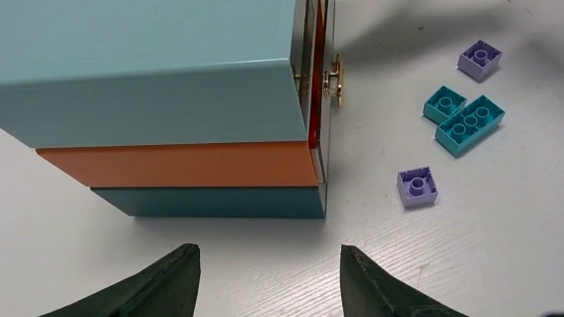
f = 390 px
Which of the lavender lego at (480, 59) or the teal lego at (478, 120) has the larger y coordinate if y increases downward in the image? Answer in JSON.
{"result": "the teal lego"}

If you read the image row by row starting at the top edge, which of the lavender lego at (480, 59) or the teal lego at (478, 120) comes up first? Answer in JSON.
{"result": "the lavender lego"}

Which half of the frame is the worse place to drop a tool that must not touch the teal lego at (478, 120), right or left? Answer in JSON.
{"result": "right"}

